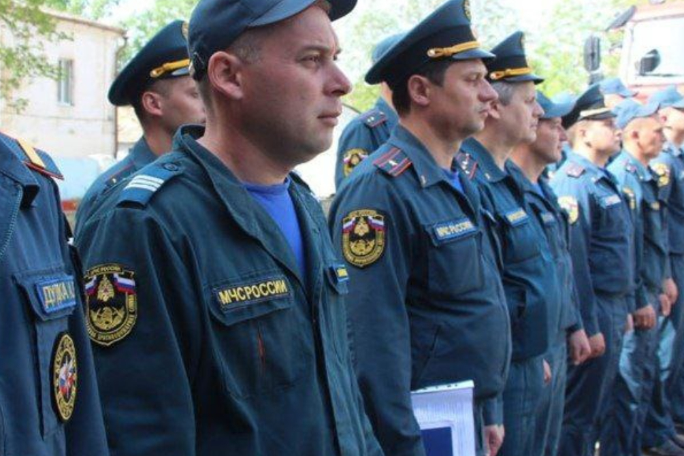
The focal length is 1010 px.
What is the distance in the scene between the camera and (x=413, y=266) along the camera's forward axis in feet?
10.5

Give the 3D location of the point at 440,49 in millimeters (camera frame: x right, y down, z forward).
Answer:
(348, -632, 3579)

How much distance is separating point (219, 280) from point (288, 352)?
218 millimetres

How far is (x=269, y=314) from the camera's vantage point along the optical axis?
84.1 inches

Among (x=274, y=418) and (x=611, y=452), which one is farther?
(x=611, y=452)

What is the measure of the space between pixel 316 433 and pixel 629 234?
3.97m

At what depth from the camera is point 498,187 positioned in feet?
13.5

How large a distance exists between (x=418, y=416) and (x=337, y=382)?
2.75 feet

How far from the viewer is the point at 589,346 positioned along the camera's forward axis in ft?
16.7

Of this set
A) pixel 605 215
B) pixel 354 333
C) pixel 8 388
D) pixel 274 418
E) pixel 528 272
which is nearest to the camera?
pixel 8 388

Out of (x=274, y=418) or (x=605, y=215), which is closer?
(x=274, y=418)

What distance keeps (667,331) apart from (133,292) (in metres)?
5.90

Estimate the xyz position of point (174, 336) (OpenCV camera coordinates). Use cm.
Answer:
(-34, 22, 201)

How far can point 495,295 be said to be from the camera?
11.1 feet

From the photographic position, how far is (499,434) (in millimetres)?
3442

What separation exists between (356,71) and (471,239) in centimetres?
4503

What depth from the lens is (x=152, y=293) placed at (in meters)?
2.01

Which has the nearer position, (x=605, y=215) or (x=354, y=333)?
(x=354, y=333)

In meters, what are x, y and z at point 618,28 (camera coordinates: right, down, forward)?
(2.81, -2.04, 10.45)

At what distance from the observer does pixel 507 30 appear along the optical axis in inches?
1653

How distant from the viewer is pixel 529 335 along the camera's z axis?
3.89 m

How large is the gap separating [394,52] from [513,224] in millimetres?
854

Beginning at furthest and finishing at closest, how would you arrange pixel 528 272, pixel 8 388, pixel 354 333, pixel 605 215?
pixel 605 215 > pixel 528 272 > pixel 354 333 > pixel 8 388
